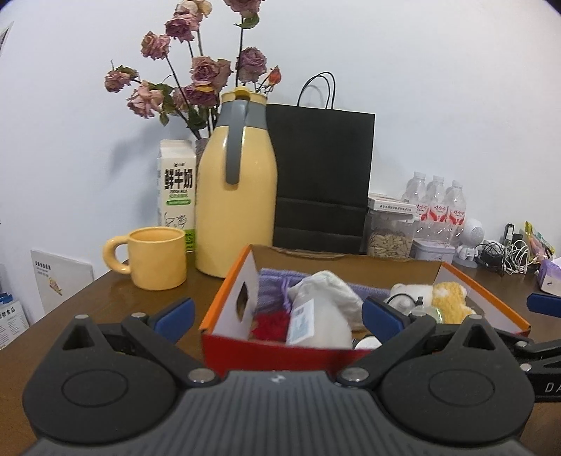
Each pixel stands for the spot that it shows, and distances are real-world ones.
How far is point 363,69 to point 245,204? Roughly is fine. 19 in
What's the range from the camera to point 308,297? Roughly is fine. 10 in
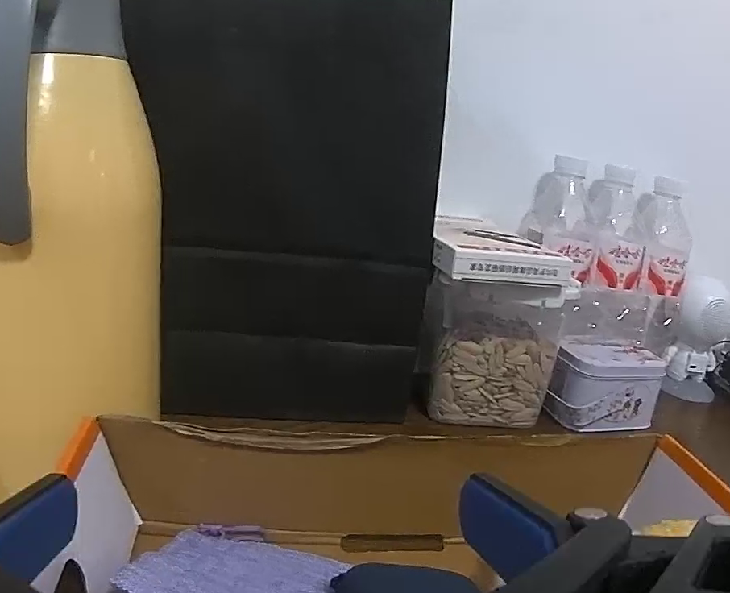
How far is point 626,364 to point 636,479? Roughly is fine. 7 in
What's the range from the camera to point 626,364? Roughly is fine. 19 in
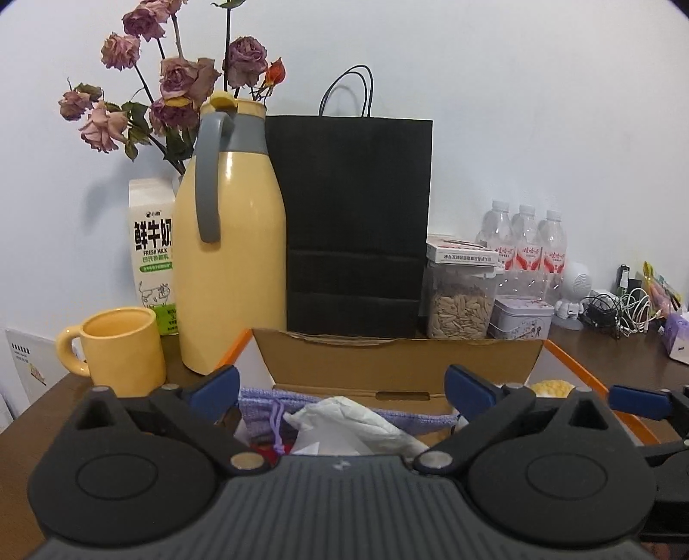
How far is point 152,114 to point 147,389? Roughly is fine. 15 in
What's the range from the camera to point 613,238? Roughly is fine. 22 in
